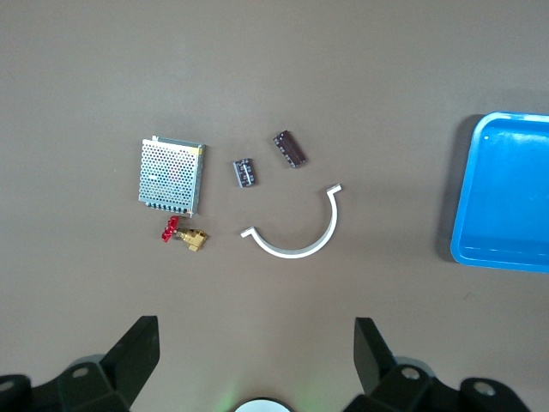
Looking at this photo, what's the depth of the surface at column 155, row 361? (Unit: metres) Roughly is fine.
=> 0.15m.
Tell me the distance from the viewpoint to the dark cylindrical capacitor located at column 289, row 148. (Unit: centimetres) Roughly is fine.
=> 58cm.
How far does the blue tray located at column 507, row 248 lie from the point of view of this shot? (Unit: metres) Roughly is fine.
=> 0.60m.
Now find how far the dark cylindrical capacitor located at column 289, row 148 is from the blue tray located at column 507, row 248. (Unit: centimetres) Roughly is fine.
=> 44cm.
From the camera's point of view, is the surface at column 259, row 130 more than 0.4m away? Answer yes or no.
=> Yes.
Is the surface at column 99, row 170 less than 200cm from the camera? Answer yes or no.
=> Yes.
